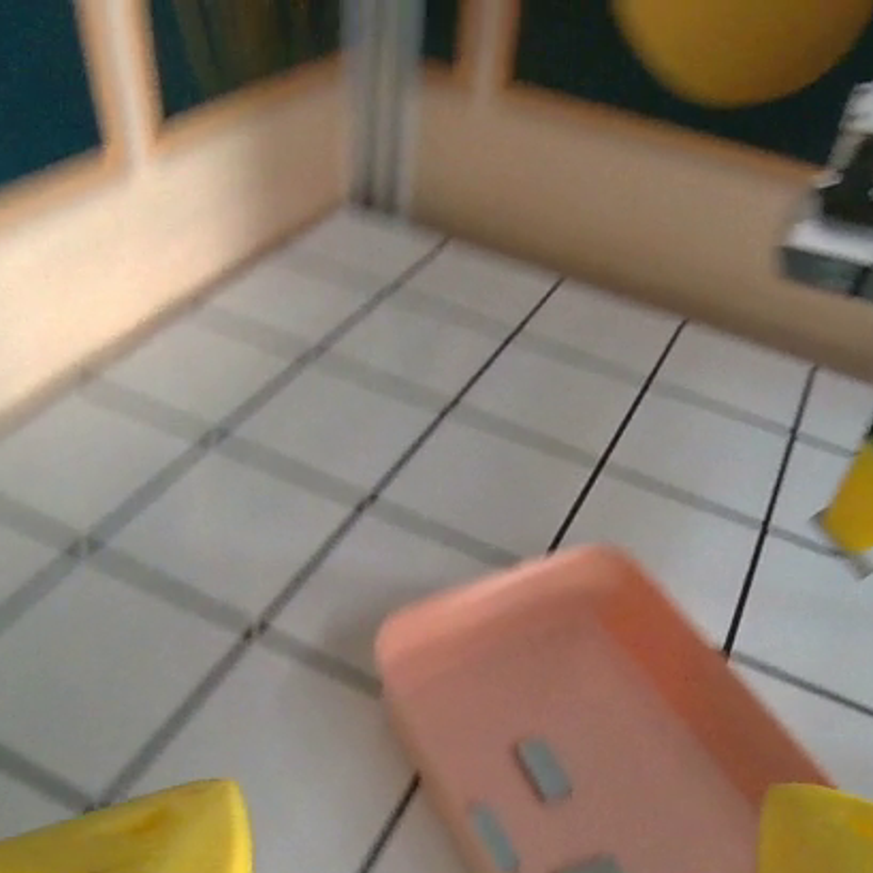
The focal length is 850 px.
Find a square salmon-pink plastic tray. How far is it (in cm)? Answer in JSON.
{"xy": [564, 649], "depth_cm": 39.4}
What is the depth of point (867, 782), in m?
0.367
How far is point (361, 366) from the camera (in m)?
0.542
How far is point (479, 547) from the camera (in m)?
0.440
